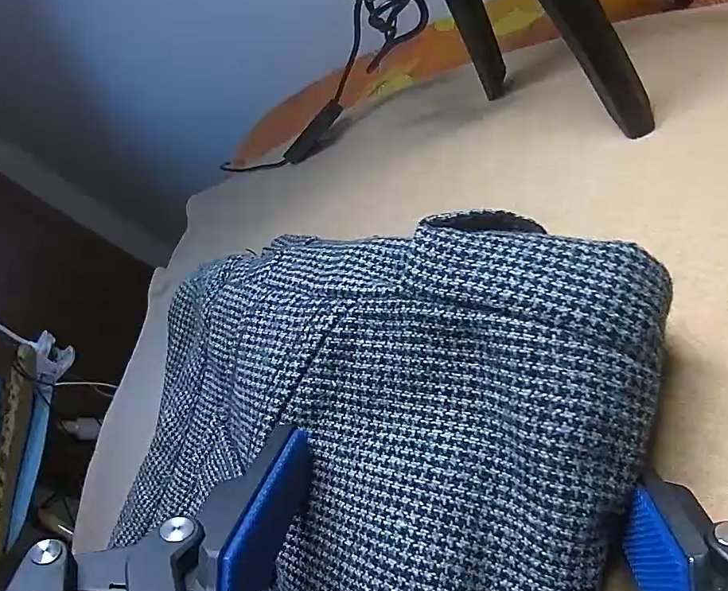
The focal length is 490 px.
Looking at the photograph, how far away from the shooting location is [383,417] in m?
0.106

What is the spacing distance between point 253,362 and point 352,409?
39mm

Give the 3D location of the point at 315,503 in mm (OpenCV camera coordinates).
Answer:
(-13, 48, 107)

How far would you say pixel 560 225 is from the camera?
156mm

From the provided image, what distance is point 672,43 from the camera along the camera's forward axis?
0.151 m

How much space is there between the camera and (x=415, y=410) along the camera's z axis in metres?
0.103

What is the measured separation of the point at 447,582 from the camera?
0.085 m

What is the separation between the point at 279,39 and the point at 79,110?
2.022 ft

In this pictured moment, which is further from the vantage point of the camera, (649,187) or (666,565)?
(649,187)

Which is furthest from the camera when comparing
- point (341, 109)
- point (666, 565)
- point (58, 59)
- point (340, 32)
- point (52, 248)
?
point (52, 248)

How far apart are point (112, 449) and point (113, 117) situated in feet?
1.975

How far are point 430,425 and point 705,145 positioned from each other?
12.5cm

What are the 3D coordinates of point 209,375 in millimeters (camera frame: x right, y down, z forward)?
(-54, 27, 163)

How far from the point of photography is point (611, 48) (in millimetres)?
134

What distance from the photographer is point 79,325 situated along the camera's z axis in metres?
1.306

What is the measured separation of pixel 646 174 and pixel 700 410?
8.2 centimetres

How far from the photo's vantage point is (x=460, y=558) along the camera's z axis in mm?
86

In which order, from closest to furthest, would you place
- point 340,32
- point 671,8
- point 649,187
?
point 649,187 < point 671,8 < point 340,32

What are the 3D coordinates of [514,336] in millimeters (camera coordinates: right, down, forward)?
(30, 8, 95)

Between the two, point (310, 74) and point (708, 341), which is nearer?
point (708, 341)

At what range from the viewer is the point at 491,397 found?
95mm

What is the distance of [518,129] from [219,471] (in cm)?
17.6
